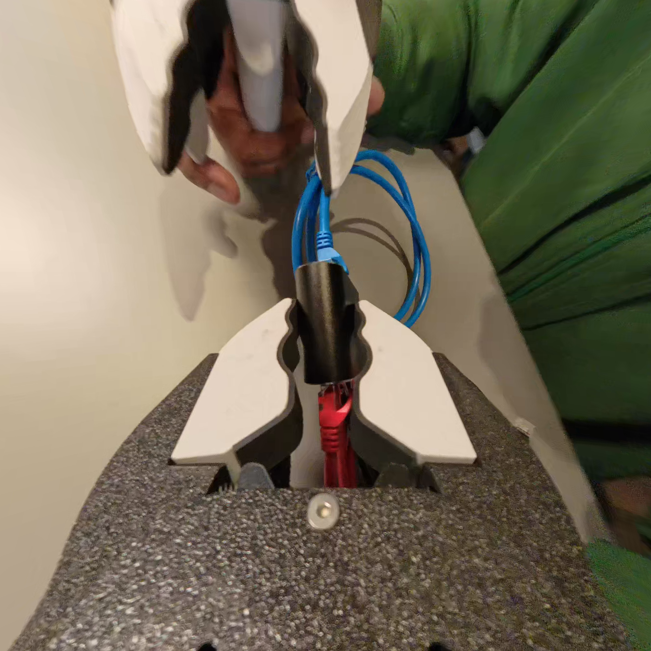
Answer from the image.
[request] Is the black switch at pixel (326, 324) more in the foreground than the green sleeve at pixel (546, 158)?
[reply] Yes
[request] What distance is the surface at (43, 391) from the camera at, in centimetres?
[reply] About 13.1 centimetres
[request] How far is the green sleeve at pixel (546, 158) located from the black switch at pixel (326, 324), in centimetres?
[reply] About 29.5 centimetres
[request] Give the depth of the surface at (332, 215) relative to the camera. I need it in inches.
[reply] About 9.8 inches
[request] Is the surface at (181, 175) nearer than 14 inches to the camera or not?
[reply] Yes
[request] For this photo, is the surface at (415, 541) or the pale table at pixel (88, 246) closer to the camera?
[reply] The surface at (415, 541)
